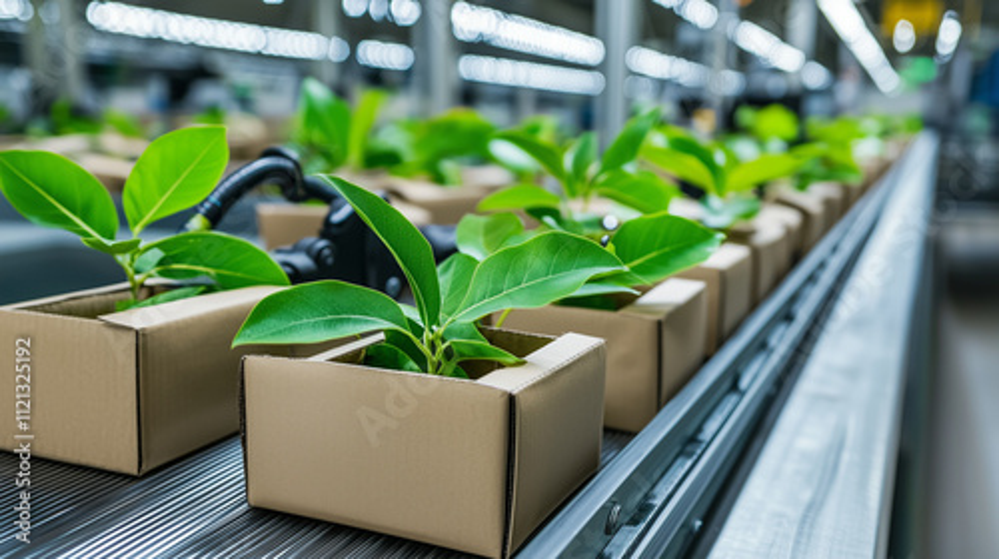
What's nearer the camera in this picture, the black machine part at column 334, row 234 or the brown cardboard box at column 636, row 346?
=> The brown cardboard box
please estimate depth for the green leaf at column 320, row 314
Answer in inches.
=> 29.7 inches
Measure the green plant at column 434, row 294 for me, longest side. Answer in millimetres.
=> 228 millimetres
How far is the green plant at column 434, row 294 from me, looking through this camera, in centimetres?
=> 77.4 centimetres
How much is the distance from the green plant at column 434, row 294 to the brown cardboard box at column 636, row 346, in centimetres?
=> 20.7 centimetres
